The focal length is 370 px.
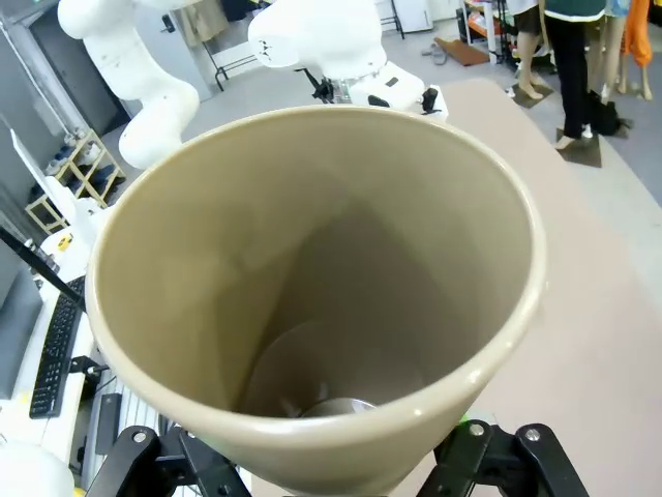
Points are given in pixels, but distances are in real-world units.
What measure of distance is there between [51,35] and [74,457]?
5059 mm

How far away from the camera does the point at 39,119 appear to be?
95.83 inches

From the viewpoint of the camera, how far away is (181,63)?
3.199 meters

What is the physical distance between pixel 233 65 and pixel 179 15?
882mm

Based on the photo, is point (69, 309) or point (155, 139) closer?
point (155, 139)

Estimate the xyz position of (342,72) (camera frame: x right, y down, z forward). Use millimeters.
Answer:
(12, -226, 408)

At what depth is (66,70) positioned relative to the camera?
3506 mm

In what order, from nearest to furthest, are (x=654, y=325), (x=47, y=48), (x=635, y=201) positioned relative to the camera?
(x=654, y=325) → (x=635, y=201) → (x=47, y=48)

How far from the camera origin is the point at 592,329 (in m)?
0.410

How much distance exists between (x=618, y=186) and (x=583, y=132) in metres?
0.440

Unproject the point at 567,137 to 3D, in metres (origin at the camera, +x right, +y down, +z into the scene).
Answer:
(1.300, -0.697, 1.721)

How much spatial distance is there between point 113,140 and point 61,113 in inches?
48.18

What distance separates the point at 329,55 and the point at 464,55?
9.241ft

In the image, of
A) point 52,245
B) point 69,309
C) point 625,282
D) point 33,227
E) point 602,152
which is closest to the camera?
point 625,282

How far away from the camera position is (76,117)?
324.3 cm

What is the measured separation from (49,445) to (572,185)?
1.211 metres

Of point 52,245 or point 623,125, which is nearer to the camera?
point 52,245

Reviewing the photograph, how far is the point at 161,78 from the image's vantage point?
2.190 ft

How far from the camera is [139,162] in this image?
670 mm

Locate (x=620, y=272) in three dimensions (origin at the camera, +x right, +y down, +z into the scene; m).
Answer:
(0.422, 0.014, 0.439)

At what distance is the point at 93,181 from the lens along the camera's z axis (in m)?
2.865

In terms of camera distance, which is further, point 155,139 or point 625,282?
point 155,139

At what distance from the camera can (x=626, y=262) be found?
443mm
